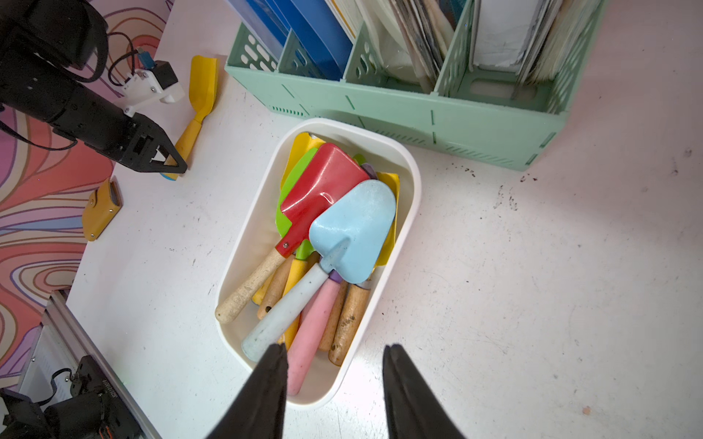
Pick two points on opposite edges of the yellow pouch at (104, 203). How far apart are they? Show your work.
True size ≈ 11.4 cm
Edges: (83, 231), (118, 185)
Size in the image = sqrt((118 - 83)^2 + (231 - 185)^2) = 58 px
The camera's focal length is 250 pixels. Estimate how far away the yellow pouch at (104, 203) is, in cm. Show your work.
Depth = focal length * true size / size in the image = 250 * 11.4 / 58 = 49.1 cm
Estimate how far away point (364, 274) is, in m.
0.23
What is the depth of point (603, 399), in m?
0.19
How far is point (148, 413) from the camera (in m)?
0.38
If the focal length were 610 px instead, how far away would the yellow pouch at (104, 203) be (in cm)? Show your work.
Depth = focal length * true size / size in the image = 610 * 11.4 / 58 = 119.9 cm
